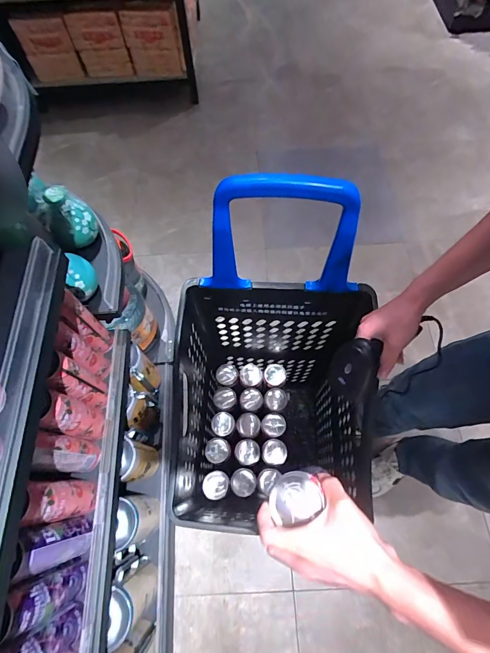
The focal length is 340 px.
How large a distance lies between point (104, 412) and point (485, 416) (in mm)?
763

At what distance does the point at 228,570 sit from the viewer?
3.327 ft

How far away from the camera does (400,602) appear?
0.292 metres

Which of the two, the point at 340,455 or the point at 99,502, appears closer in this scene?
the point at 99,502

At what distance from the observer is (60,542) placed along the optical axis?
53.7cm

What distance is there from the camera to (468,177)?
1669 mm

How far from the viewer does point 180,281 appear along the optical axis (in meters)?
1.511

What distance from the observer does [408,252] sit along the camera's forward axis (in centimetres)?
149.0

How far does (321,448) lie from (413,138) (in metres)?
1.611

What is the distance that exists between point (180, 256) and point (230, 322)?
0.858 meters

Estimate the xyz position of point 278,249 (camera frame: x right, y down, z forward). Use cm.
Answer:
(14.4, -32.8, 143.7)

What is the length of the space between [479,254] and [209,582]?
1111 millimetres

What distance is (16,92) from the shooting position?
21.20 inches

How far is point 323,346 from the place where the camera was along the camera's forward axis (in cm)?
86.8

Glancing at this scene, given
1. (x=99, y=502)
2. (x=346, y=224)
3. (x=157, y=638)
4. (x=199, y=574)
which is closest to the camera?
(x=346, y=224)

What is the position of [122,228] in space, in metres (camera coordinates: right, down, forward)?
(-0.572, -0.459, 1.570)

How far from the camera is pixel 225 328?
2.693 ft

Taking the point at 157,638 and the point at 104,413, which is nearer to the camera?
the point at 104,413

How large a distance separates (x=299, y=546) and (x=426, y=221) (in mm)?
1666

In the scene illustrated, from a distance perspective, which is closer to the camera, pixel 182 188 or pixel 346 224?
pixel 346 224

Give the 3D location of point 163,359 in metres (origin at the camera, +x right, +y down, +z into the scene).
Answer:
(-0.276, 0.111, 1.149)

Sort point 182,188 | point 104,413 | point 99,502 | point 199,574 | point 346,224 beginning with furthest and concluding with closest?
point 182,188, point 199,574, point 104,413, point 99,502, point 346,224

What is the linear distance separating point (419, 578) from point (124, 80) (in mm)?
2368
